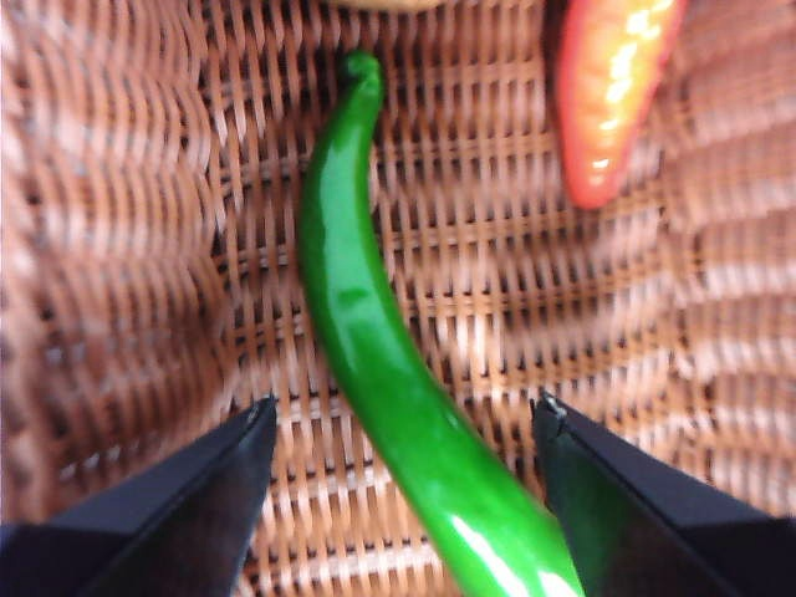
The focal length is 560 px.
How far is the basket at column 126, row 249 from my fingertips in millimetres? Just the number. 72
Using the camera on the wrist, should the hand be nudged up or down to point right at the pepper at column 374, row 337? up
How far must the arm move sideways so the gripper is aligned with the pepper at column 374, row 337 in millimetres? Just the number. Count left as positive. 7
